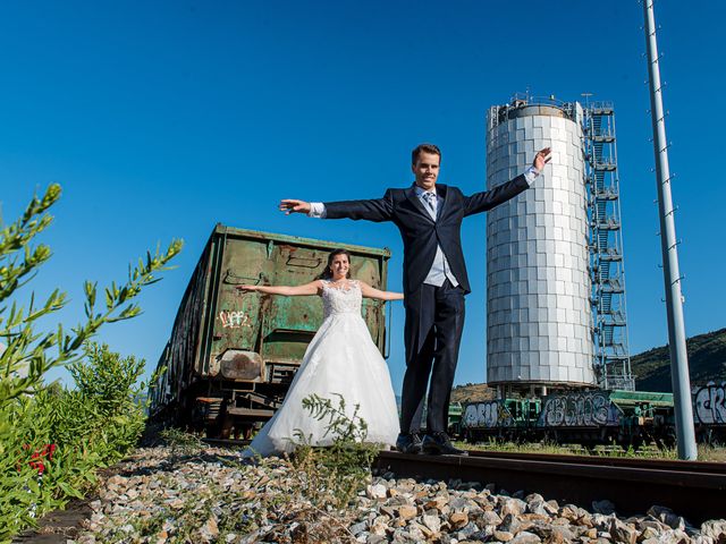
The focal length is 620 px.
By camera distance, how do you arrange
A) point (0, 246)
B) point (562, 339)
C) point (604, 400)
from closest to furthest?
point (0, 246) < point (604, 400) < point (562, 339)

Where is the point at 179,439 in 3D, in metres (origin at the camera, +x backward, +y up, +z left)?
(-6.19, -1.67, 1.83)

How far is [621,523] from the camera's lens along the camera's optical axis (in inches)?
91.7

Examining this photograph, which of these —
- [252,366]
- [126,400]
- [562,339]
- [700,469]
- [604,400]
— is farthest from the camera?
[562,339]

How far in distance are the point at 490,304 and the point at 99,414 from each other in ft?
158

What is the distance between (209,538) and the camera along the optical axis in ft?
8.39

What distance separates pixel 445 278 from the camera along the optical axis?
436cm

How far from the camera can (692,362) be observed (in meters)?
73.7

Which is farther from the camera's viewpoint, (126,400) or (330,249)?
(330,249)

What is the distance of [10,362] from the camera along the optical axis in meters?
1.20

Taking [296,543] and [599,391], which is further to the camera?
[599,391]

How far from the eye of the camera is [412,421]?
454 centimetres

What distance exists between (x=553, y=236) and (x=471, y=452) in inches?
1798

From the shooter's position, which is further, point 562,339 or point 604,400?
point 562,339

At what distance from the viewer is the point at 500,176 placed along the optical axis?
5184 centimetres

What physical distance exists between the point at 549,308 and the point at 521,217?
25.3 ft

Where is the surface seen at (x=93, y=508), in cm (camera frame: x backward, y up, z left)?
(-379, -145, 165)

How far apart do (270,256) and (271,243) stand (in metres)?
0.22

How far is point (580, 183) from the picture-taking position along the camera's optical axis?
168 ft

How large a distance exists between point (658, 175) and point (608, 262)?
4575 cm

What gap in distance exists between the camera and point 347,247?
10164 mm

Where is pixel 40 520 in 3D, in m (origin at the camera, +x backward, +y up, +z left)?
(-3.22, -1.30, 1.68)

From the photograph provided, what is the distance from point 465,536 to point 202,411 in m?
8.05
